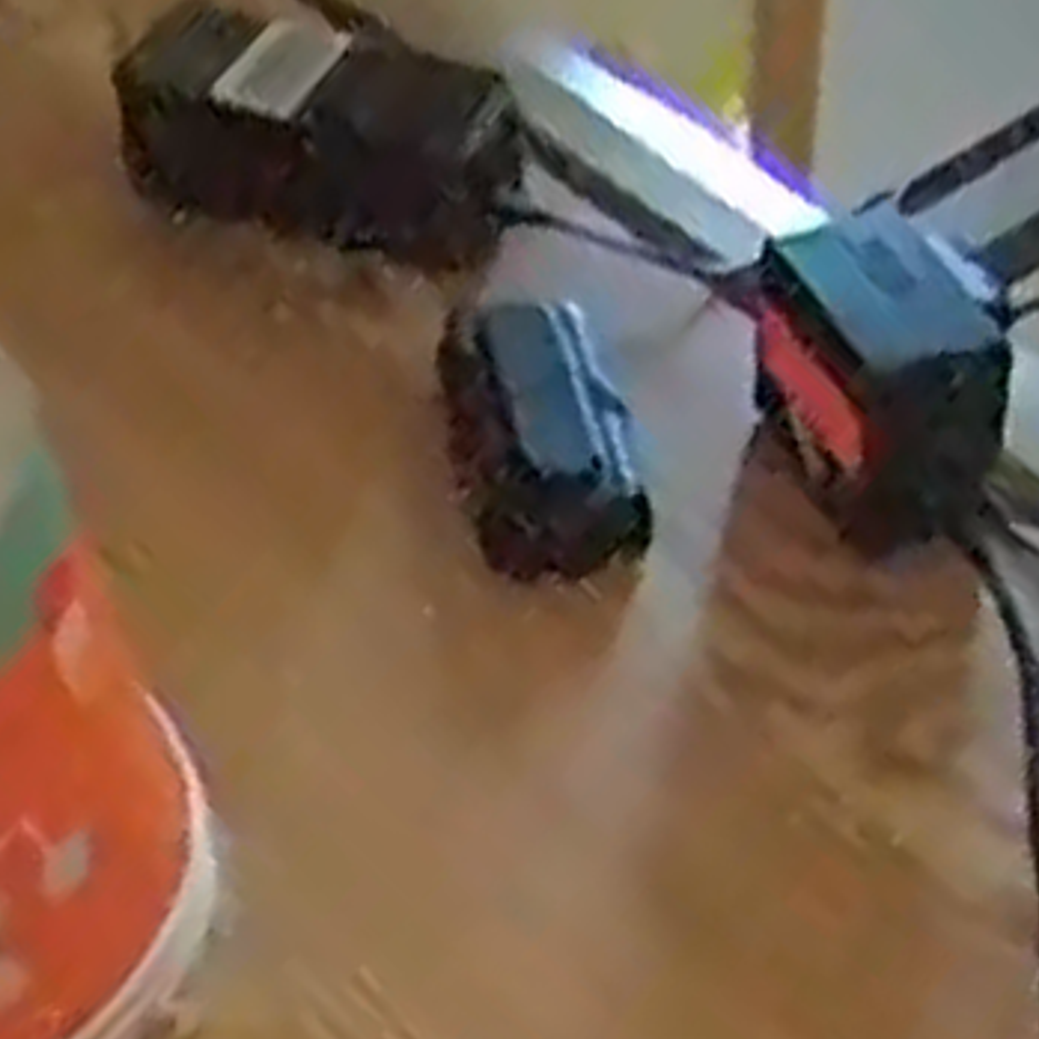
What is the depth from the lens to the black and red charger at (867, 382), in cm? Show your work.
Edge pixels: (883, 207), (883, 555)
Actual size parallel to the image plane ≈ 10.3 cm
Size in pixels = 555 - 207 = 348 px
Focal length ≈ 2370 px
Depth = focal length · actual size / size in pixels = 2370 · 10.3 / 348 = 70.1 cm
